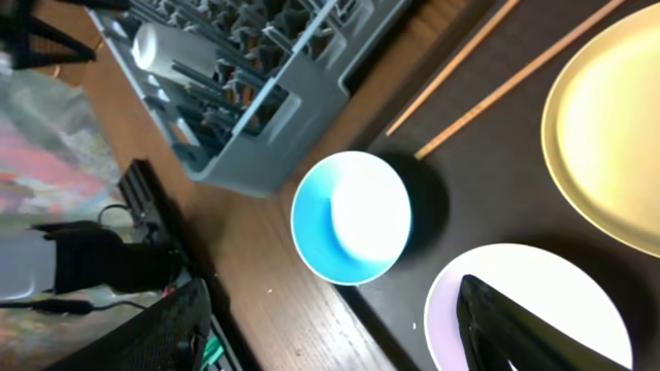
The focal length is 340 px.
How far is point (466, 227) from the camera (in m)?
0.292
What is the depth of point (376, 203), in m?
0.333
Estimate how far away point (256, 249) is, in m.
0.409
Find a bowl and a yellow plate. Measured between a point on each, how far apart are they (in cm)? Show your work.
Bowl: at (352, 214), depth ≈ 34.5 cm
Yellow plate: at (601, 113), depth ≈ 25.3 cm
Difference across the image ≈ 20.3 cm
Depth difference = 34.5 − 25.3 = 9.2 cm
Straight-line distance = √(difference across the image² + depth difference²) = √(20.3² + 9.2²) = 22.3 cm
